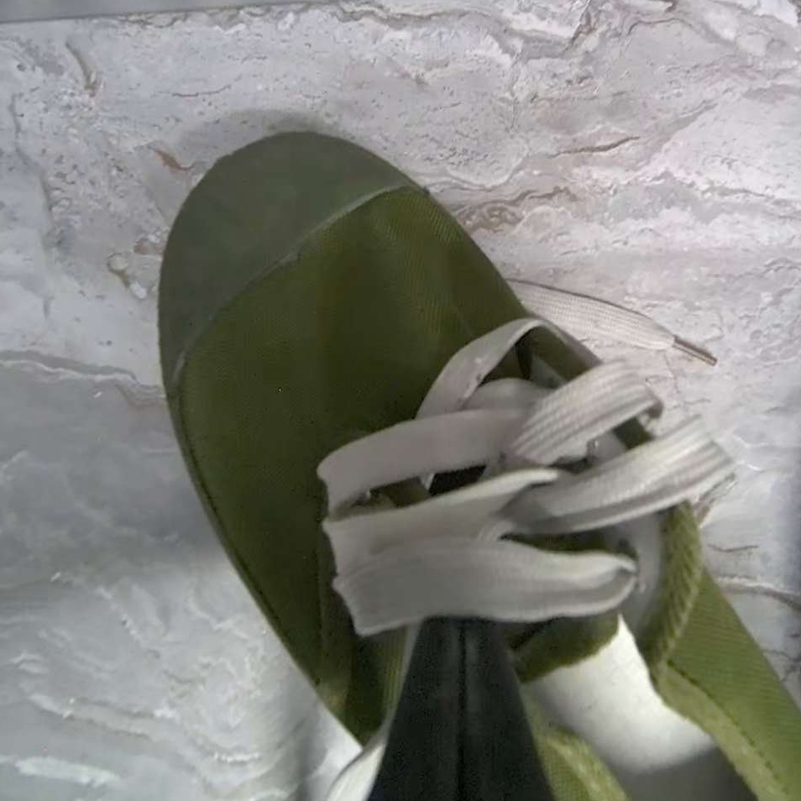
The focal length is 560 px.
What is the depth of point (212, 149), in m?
0.200
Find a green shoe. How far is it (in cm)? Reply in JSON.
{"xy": [335, 302], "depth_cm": 14.9}
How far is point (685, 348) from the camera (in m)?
0.208
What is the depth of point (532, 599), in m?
0.090
